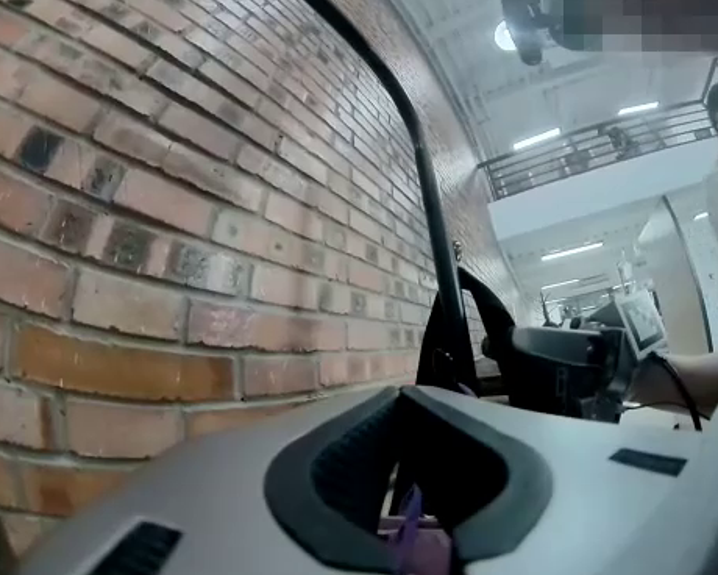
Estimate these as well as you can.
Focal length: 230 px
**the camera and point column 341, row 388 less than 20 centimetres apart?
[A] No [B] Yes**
A

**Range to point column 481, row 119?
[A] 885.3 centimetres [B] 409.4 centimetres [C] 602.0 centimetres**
B

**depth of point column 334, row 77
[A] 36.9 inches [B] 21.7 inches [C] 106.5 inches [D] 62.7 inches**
B

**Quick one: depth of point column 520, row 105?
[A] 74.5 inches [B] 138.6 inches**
B

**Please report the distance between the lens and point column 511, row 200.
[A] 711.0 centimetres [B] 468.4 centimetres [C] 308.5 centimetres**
C

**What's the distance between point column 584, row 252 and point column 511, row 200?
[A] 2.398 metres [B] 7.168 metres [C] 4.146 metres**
A

